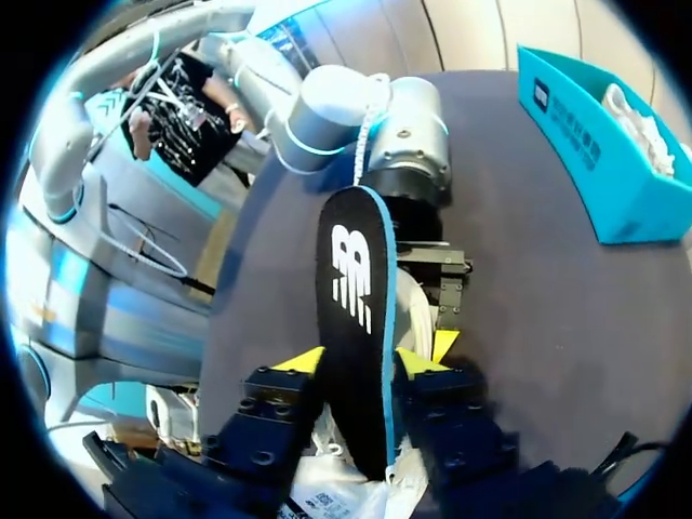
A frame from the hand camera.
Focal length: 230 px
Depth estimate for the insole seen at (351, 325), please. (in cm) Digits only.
11.9

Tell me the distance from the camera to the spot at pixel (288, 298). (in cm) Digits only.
30.9

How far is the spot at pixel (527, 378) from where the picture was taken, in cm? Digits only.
16.3

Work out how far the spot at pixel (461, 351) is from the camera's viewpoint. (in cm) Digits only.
20.4

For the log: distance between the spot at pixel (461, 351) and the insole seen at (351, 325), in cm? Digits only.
14.7

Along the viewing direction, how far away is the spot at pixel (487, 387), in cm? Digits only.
17.8

